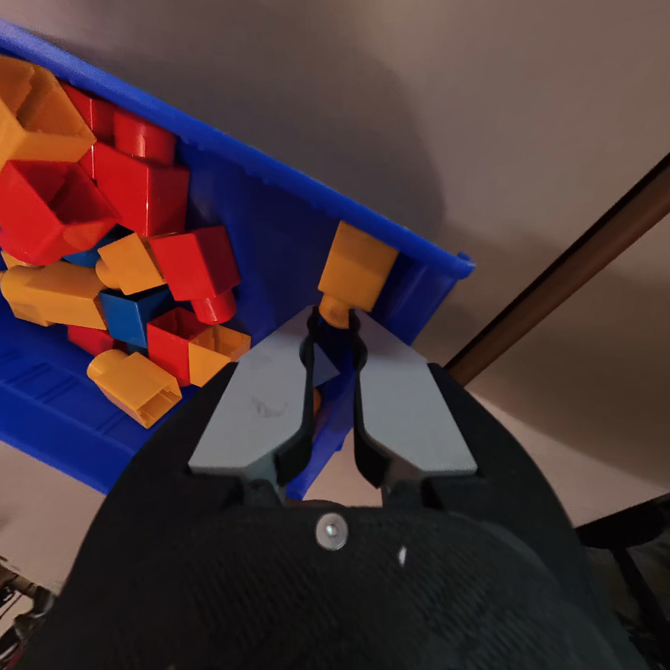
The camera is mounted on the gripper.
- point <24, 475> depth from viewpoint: 48.3cm
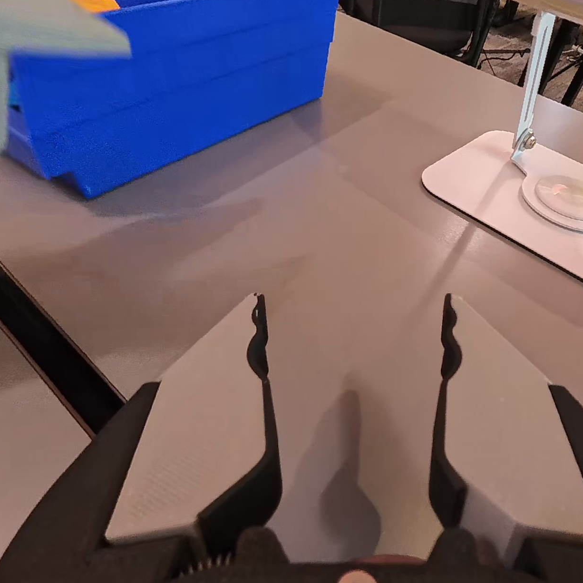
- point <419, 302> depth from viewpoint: 23.7cm
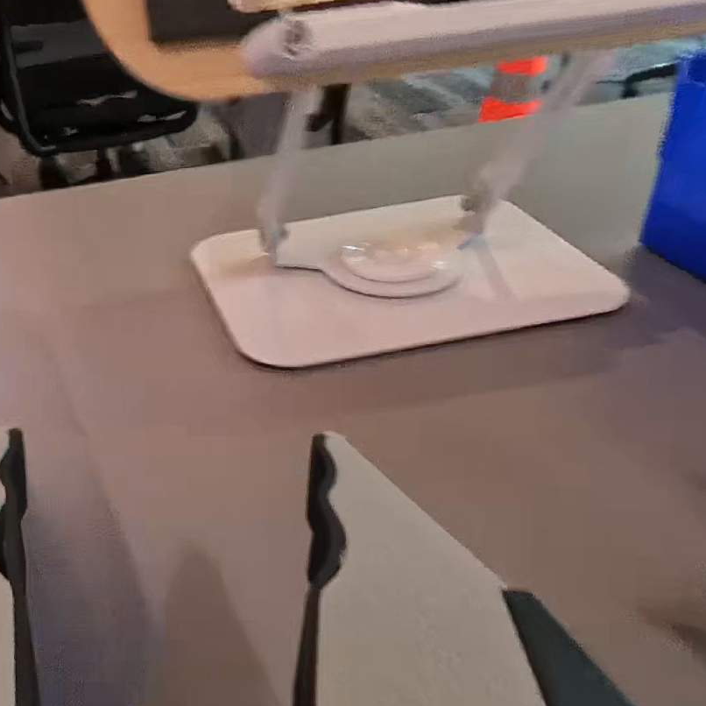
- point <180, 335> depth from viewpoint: 40.5cm
